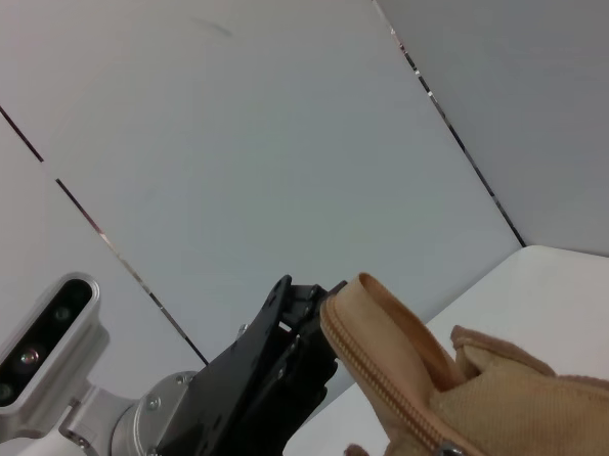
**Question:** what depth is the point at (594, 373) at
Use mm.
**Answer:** 493

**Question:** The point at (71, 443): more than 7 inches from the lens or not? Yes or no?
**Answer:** yes

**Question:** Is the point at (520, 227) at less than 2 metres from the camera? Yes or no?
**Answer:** yes

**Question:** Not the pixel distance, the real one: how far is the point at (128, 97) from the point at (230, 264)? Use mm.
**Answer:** 212

